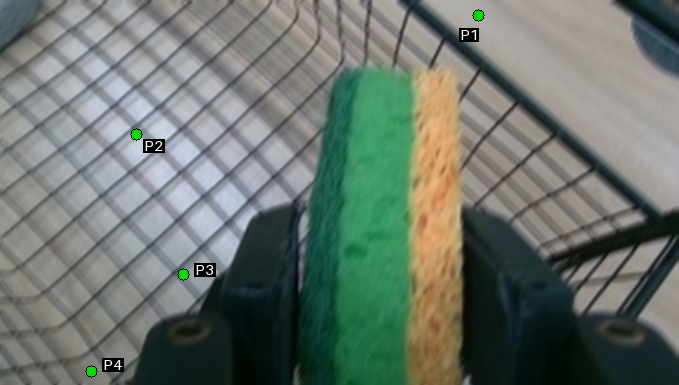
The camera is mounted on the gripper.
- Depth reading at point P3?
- 18 cm
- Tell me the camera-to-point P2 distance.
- 20 cm
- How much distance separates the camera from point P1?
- 23 cm
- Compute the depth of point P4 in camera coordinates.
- 17 cm
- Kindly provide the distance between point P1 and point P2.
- 15 cm
